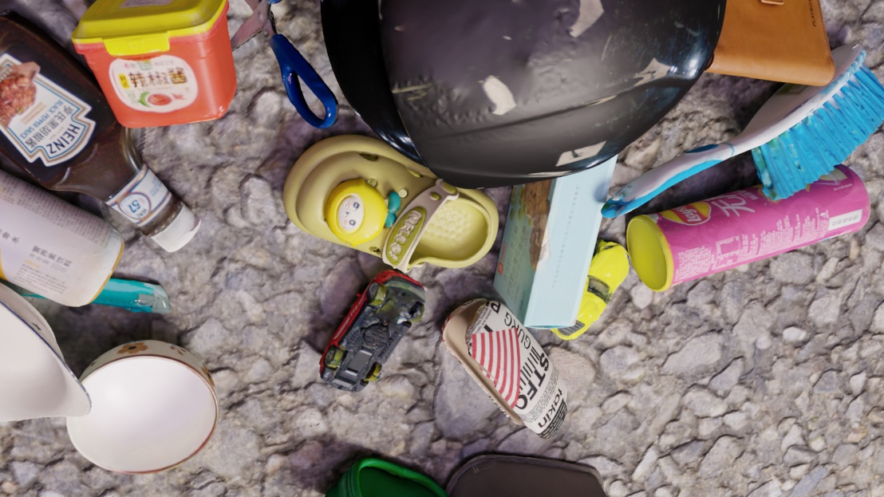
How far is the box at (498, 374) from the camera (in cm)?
69.5
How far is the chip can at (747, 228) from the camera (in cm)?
68.2
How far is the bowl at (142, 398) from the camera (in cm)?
59.6
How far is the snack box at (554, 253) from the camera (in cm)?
62.2
